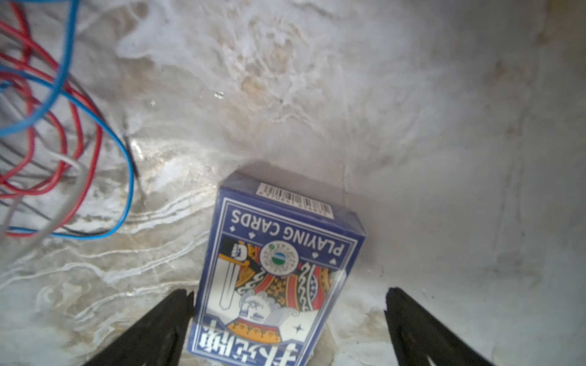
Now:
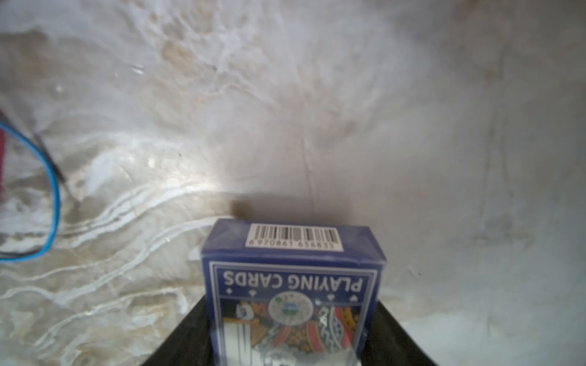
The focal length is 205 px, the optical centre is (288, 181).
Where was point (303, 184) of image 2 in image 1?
[339, 203]
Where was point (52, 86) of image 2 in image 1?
[148, 100]
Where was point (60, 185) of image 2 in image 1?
[135, 179]
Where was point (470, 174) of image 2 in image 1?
[487, 212]
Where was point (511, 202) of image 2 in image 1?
[522, 241]
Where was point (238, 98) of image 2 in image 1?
[296, 126]
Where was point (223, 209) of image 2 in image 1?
hidden
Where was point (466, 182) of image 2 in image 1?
[483, 219]
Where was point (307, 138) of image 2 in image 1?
[348, 164]
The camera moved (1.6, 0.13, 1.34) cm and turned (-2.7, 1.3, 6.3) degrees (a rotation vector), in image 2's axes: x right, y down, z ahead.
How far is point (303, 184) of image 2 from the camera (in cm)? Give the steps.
Match in image 1: (339, 203)
Lens distortion: small
With the camera's turn undone = (339, 203) rotated by (2.7, -1.3, -6.3) degrees = (335, 188)
Parallax in x = 335 - 303 = 32 px
Pixels from centre = 335 - 288 = 47 px
Depth = (focal length * move right - pixels from centre * move ahead) / parallax = (205 * 1.6 - 47 * 1.34) / 32 = (328 - 62.98) / 32 = 265.02 / 32 = 8.3 cm
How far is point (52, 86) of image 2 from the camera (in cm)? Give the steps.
Match in image 1: (148, 100)
Lens distortion: small, but non-square pixels can throw off triangulation
Depth ~ 6.9 cm
